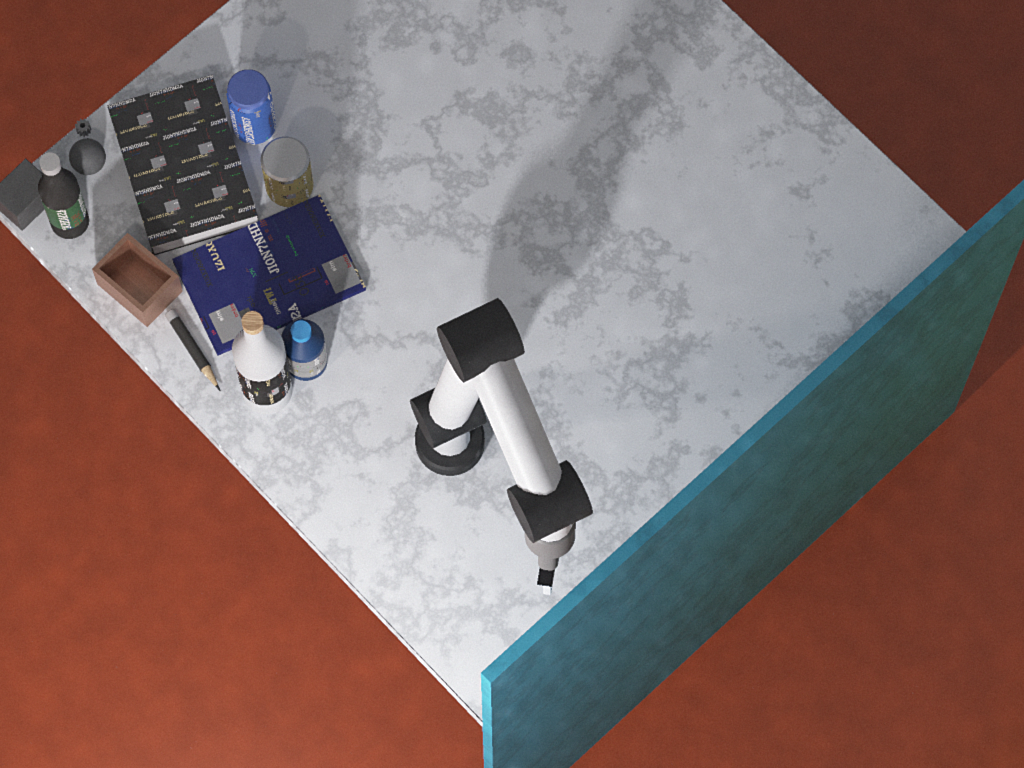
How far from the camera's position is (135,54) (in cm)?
585.1

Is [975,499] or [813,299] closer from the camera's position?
[813,299]

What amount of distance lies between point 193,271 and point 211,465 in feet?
2.346

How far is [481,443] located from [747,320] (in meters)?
0.455

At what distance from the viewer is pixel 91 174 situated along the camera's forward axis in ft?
16.395

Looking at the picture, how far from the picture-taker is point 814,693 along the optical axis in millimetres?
5463

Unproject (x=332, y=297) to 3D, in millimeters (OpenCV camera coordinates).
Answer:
(-272, -131, 4939)

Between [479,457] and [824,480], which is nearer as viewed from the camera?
[479,457]

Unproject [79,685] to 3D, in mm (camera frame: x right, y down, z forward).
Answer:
(-727, 507, 5468)

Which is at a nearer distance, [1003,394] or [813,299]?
[813,299]

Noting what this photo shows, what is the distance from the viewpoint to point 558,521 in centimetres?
421.2

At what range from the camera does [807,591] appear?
552.1cm

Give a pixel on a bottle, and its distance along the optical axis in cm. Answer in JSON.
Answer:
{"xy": [261, 365], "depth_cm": 470.5}

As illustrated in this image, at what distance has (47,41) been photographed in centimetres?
585.9

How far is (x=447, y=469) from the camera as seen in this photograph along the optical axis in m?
4.829

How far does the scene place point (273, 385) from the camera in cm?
478.1

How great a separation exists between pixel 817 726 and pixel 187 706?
1056mm

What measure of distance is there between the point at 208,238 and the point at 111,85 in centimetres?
93.7
